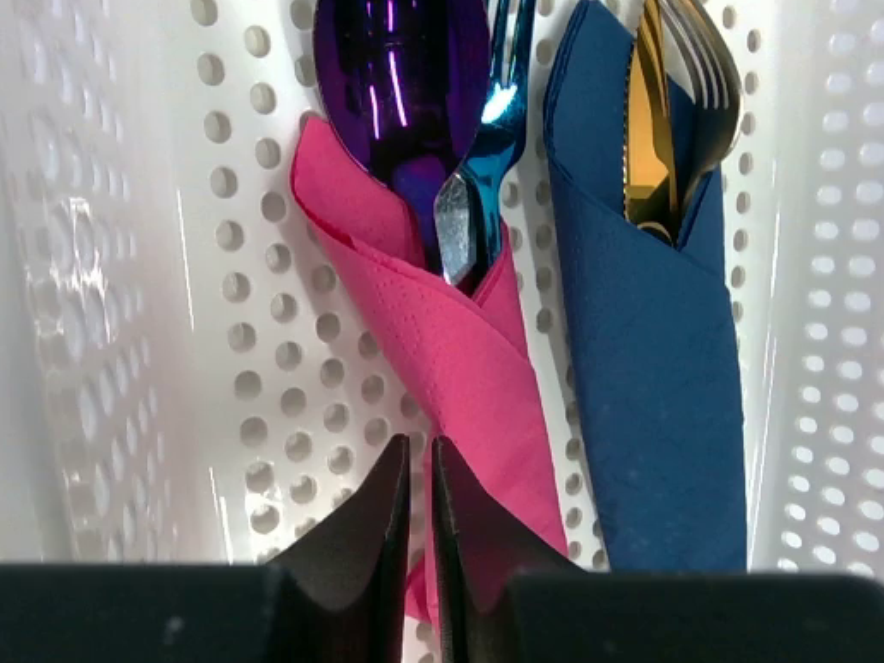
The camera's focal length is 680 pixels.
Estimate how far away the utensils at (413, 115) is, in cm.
15.3
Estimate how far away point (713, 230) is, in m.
0.197
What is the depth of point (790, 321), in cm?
23.5
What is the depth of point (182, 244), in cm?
15.6
